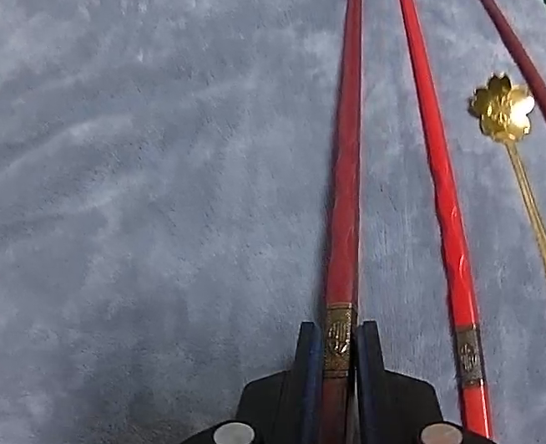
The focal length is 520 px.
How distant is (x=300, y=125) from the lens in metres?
0.188

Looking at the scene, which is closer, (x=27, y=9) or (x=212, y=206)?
(x=212, y=206)

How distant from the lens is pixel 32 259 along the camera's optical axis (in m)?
0.166

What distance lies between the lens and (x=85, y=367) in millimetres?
152

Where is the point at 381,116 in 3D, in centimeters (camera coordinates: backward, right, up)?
(-19.0, 4.1, 4.0)

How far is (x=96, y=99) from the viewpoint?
19.4cm

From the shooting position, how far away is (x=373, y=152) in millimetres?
183

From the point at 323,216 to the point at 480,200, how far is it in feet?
0.190

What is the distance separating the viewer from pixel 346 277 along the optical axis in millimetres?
160

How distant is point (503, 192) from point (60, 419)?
6.79 inches

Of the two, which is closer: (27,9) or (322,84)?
(322,84)

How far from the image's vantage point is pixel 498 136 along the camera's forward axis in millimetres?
185

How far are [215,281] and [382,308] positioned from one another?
0.054 m

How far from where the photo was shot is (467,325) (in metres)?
0.153

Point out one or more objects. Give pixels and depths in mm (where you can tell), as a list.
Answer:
- patterned metal band (340, 337)
- gold spoon (533, 212): 172 mm

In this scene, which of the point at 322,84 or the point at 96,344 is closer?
the point at 96,344

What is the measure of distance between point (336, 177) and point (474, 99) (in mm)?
71

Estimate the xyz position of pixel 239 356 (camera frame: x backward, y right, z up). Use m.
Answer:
(-0.153, -0.011, -0.041)
